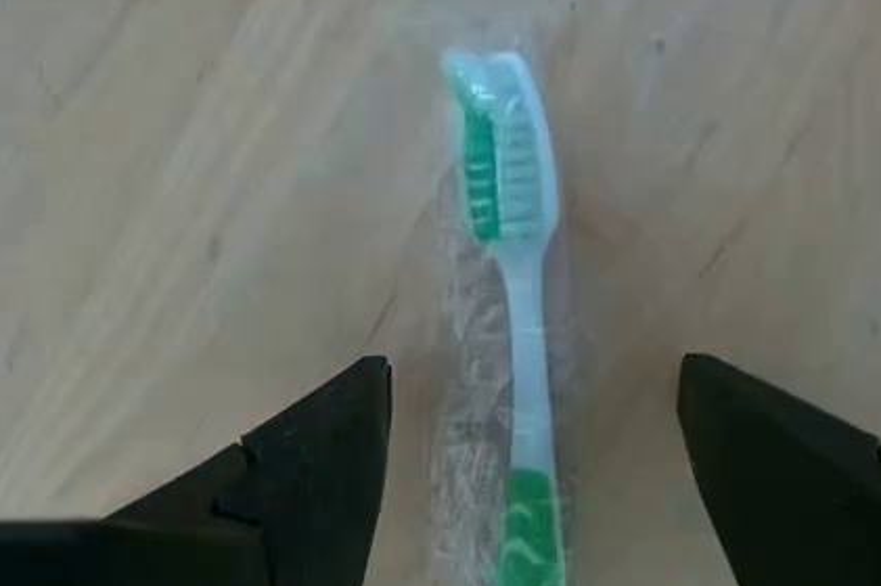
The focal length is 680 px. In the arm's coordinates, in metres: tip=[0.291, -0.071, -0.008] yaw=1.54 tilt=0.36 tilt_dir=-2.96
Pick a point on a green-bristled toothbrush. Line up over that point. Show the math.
Green-bristled toothbrush: pixel (509, 170)
Spot straight below the gripper: (532, 378)
Offset right in the picture ~ -0.004 m
Offset up in the picture ~ 0.034 m
Picture right, in the arm's axes = (cos(yaw), sin(yaw)) = (cos(1.54), sin(1.54)) = (0.031, 1.000)
Picture up, in the arm's axes = (-sin(yaw), cos(yaw)) = (-1.000, 0.031)
Move = offset right * picture right + offset up * picture up = -0.004 * (0.031, 1.000) + 0.034 * (-1.000, 0.031) = (-0.034, -0.003) m
New position = tip + move = (0.291, -0.071) + (-0.034, -0.003) = (0.257, -0.074) m
Distance to move = sqrt((-0.034)**2 + (-0.003)**2) = 0.034 m
Lined up before the move (within 0.02 m)? 0.034 >= 0.02, so no
